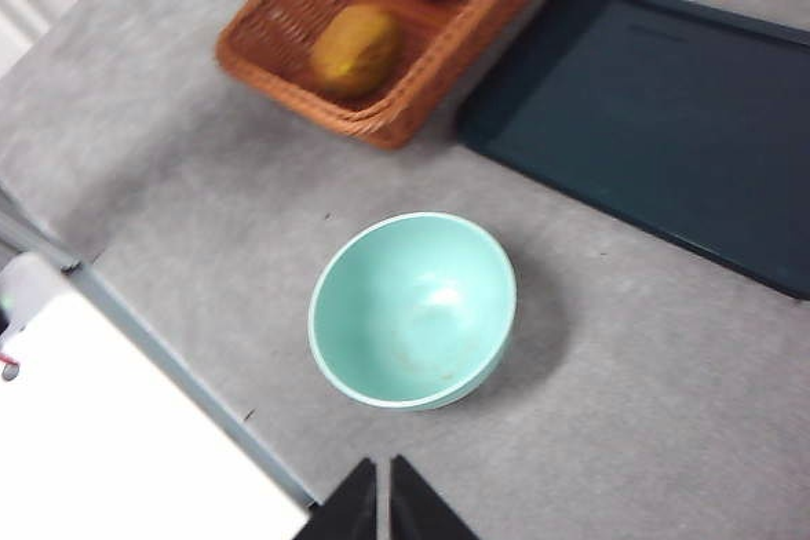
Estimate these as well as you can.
### would moving the gripper left put more distance between it and the yellowish fruit at (353, 46)?
no

### Camera directions only: what left/right, up/down and forward/back move takes the yellowish fruit at (353, 46) to the flat dark tray at (659, 124)? (Unit: m) Roughly is fine.
right by 0.20 m, down by 0.07 m and back by 0.05 m

